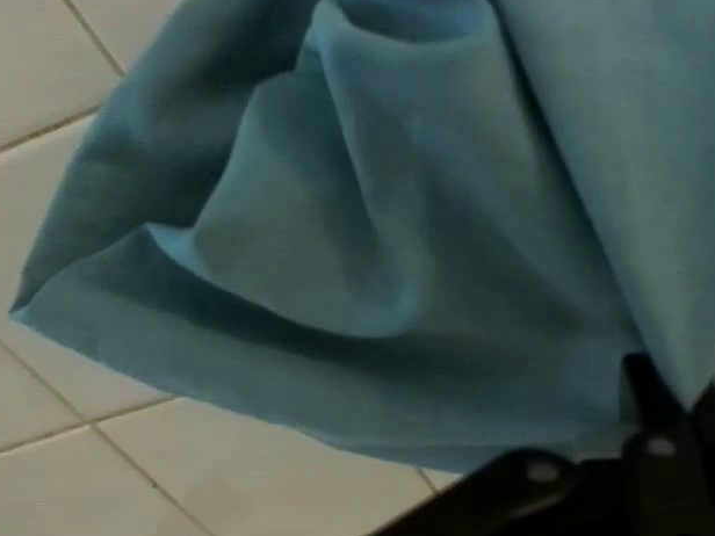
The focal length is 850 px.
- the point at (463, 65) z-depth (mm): 160
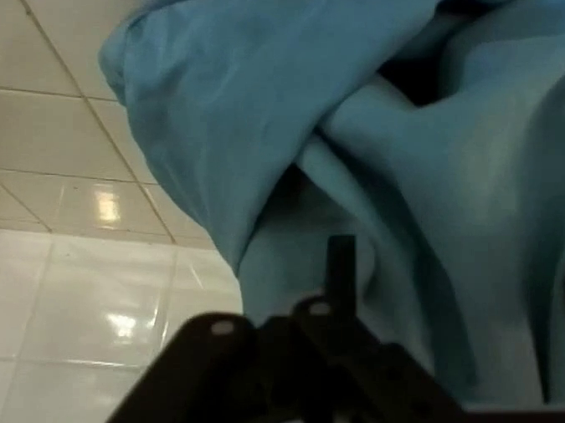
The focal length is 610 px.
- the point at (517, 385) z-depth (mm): 164
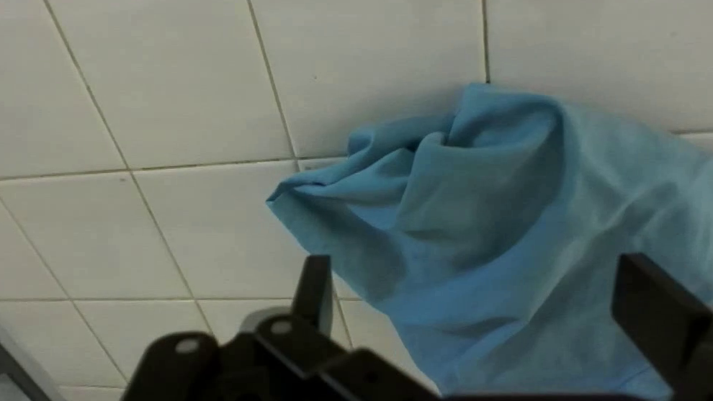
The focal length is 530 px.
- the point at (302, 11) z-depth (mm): 257
